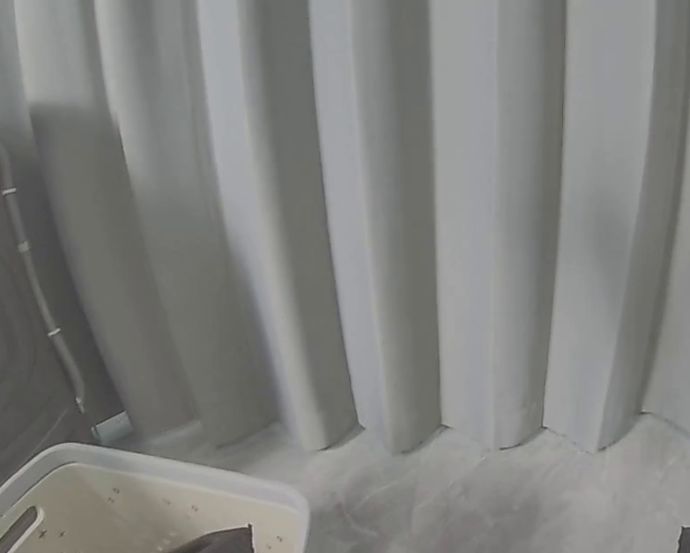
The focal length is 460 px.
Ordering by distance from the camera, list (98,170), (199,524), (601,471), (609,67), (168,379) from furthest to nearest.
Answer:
(168,379) > (98,170) > (601,471) > (609,67) > (199,524)

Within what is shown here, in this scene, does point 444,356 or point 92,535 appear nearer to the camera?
point 92,535

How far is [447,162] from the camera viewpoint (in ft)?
2.327

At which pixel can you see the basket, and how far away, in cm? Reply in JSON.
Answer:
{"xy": [120, 492], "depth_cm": 50.7}

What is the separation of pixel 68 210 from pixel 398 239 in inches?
25.07

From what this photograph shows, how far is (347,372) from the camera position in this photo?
0.920 metres

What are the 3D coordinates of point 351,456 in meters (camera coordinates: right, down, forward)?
(0.003, 0.369, 0.917)

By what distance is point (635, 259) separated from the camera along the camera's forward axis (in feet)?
2.027

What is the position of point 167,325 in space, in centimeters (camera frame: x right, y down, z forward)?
(-34.0, 8.9, 87.8)

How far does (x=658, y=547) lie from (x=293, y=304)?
0.743 meters

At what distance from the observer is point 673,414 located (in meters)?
0.759

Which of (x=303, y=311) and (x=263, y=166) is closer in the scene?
(x=263, y=166)

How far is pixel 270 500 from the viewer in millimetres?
420

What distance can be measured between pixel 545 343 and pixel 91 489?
742 mm

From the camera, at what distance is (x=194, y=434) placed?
106.0cm

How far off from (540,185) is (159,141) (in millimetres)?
634

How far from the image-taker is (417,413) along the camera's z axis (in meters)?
0.866

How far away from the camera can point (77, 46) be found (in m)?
0.776
